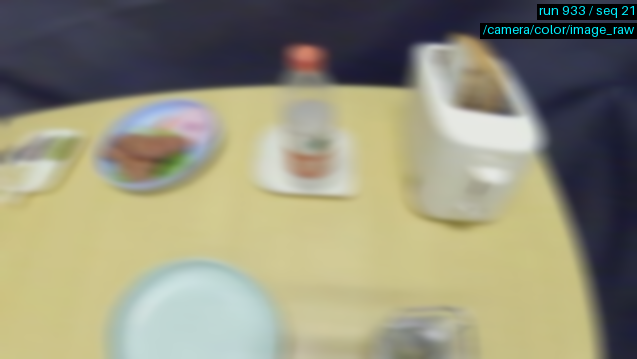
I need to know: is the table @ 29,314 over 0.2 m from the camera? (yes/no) yes
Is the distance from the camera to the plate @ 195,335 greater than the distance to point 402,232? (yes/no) no
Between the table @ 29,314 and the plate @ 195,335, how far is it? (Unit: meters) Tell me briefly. Approximately 0.261 m.
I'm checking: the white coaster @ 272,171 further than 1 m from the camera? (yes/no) no
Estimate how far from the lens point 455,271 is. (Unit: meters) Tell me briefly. It's roughly 0.423 m from the lens.
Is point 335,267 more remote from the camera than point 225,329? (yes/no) yes
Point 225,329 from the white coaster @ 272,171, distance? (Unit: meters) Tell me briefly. approx 0.261 m
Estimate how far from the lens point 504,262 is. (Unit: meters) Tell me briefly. It's roughly 0.428 m from the lens.
